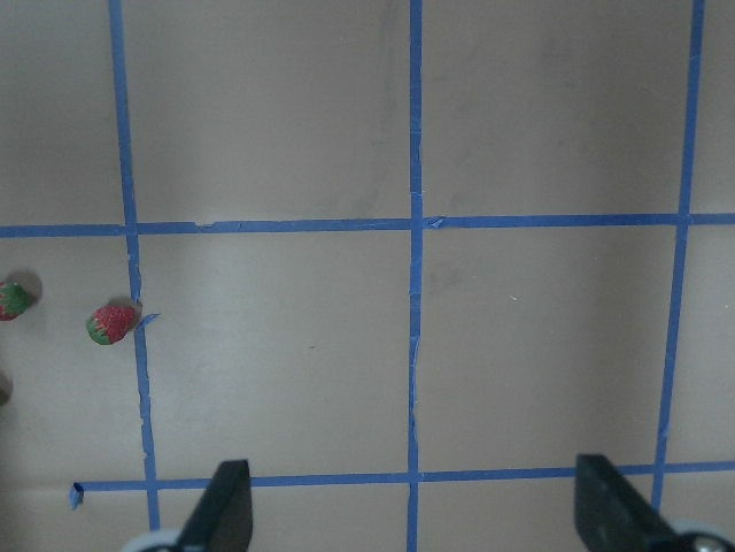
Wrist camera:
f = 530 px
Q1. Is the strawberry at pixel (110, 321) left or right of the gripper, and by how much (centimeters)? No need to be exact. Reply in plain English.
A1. My estimate is 23 cm to the left.

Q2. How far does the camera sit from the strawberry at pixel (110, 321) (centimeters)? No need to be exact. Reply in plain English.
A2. Looks like 44 cm.

